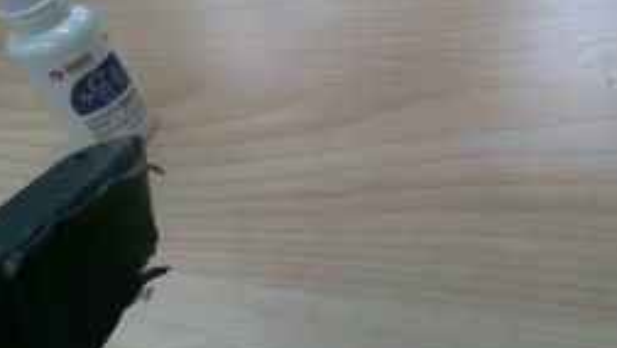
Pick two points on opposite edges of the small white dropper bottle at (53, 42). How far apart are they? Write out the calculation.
Physical size ~ 2.9 cm
Endpoints: (21, 67), (93, 12)
Size in the image = sqrt((93 - 21)**2 + (67 - 12)**2) = 91 px
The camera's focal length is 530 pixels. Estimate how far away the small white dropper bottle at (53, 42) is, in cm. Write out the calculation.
Distance from the camera = focal length * physical size / size in the image = 530 * 2.9 / 91 = 16.9 cm
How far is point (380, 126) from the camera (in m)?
0.182
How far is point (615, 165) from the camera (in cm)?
14.9
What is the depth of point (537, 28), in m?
0.204
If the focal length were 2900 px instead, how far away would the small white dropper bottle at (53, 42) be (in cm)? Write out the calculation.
Distance from the camera = focal length * physical size / size in the image = 2900 * 2.9 / 91 = 92.4 cm
